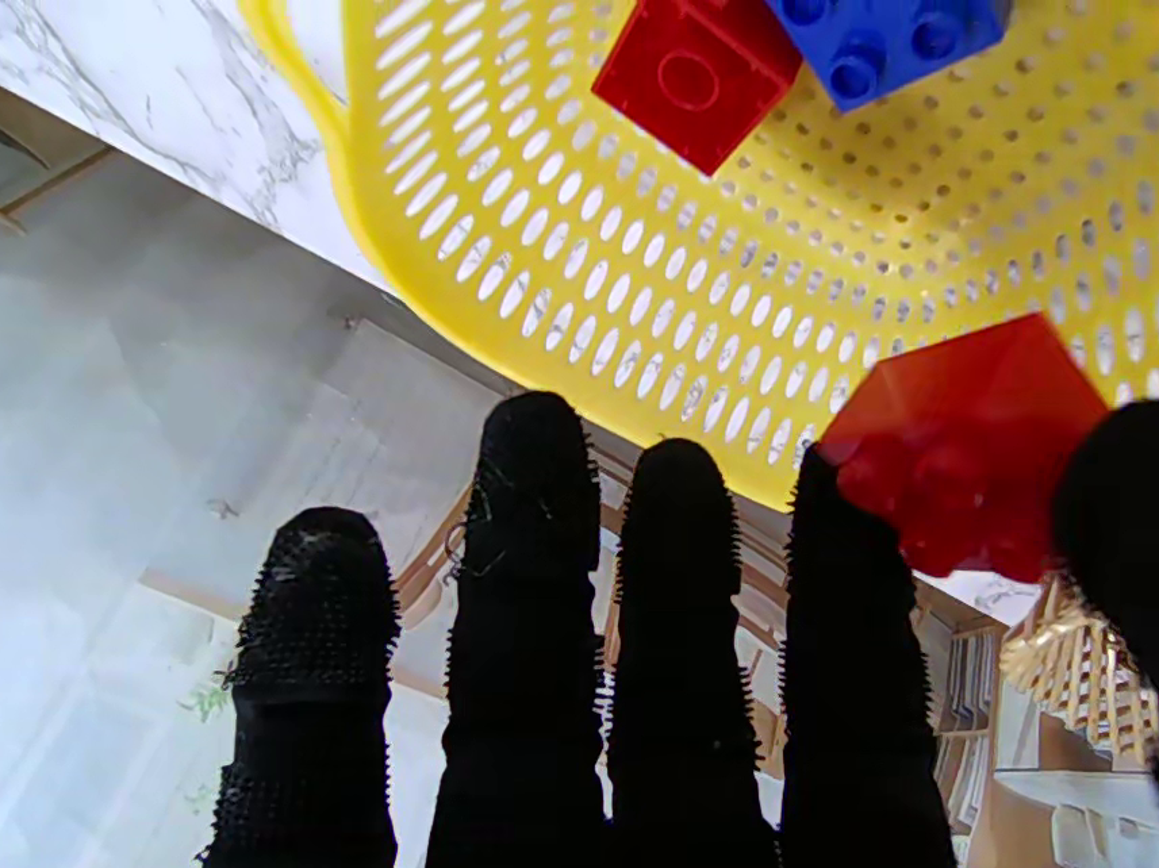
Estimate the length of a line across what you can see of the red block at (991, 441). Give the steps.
True span ≈ 2.9 cm
Edges: (897, 529), (1076, 364)
Apparent span = √((1076 − 897)² + (529 − 364)²) = 243 px
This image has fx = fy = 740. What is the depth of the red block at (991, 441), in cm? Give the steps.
Depth = focal length × true span / apparent span = 740 × 2.9 / 243 = 8.8 cm
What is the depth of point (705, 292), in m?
0.20
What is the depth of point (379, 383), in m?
0.57
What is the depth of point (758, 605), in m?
0.70
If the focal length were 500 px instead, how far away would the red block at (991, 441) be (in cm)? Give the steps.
Depth = focal length × true span / apparent span = 500 × 2.9 / 243 = 6.0 cm
